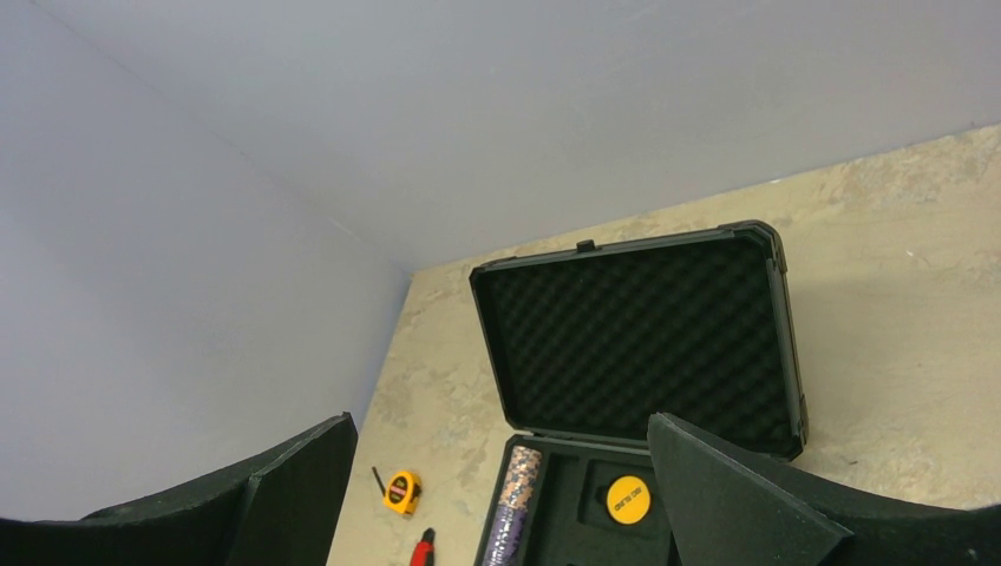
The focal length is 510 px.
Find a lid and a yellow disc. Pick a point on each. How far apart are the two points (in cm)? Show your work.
Lid: pixel (630, 324), depth ≈ 52.1 cm
Yellow disc: pixel (627, 501), depth ≈ 53.2 cm
Difference across the image ≈ 18.6 cm
Depth difference = 53.2 − 52.1 = 1.1 cm
Straight-line distance = √(difference across the image² + depth difference²) = √(18.6² + 1.1²) = 18.6 cm
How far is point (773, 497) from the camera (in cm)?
7.8
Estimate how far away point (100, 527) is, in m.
0.05
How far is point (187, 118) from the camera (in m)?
0.80
